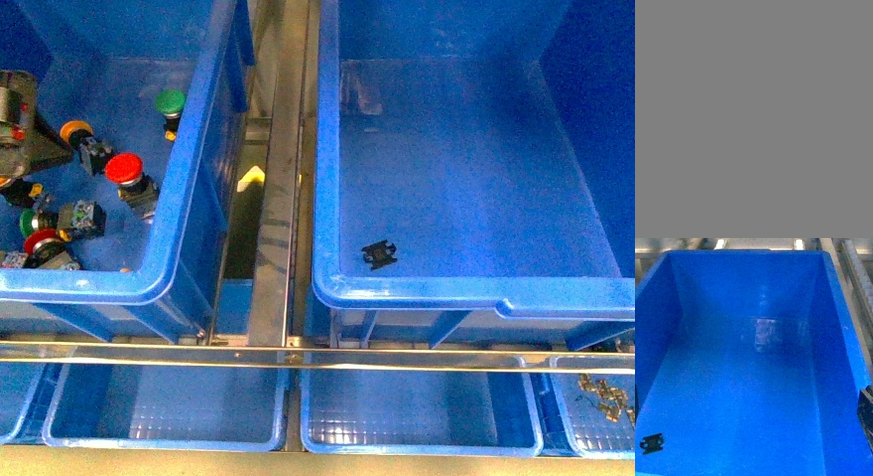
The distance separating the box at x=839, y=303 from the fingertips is 0.403 m.
